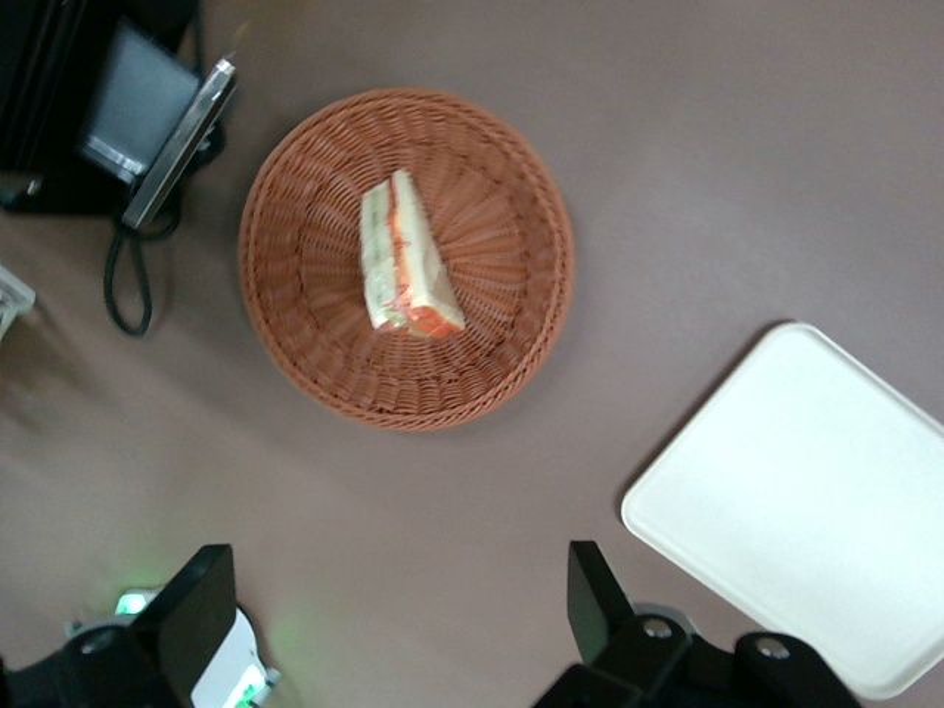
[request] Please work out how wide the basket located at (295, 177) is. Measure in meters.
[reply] 0.293 m
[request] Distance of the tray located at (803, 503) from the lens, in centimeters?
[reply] 57.7 cm
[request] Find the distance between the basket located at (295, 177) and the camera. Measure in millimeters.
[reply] 504 mm
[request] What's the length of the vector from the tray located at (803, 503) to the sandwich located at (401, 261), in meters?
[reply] 0.467 m
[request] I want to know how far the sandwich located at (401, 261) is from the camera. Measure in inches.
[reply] 17.7 in
